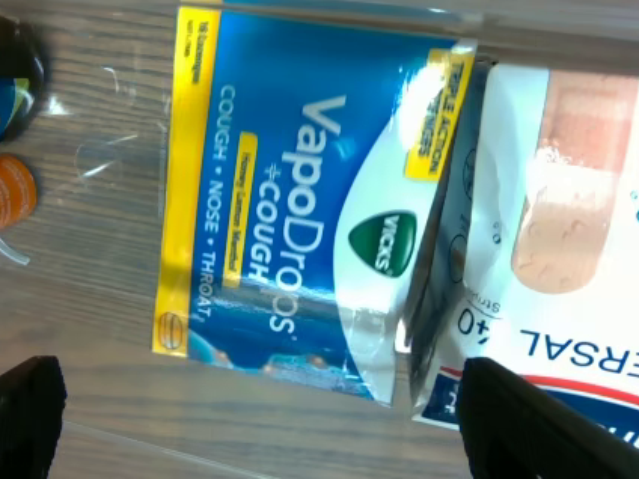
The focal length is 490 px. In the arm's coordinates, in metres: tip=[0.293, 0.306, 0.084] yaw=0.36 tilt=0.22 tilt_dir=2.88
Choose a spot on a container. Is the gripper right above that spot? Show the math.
Container: at (621, 5)
Where the gripper would land: (288, 266)
Offset right in the image ≈ 0.092 m
Offset up in the image ≈ 0.075 m
Image right, in the arm's axes = (cos(yaw), sin(yaw)) = (cos(0.36), sin(0.36)) = (0.936, 0.352)
Image up, in the arm's axes = (-sin(yaw), cos(yaw)) = (-0.352, 0.936)
Move = offset right × image right + offset up × image up = 0.092 × (0.936, 0.352) + 0.075 × (-0.352, 0.936) = (0.060, 0.103) m
Target = tip + move = (0.293, 0.306) + (0.060, 0.103) = (0.353, 0.409) m
Distance to move = √(0.060² + 0.103²) = 0.119 m
Lined up (within 0.02 m)? 0.119 ≥ 0.02, so no
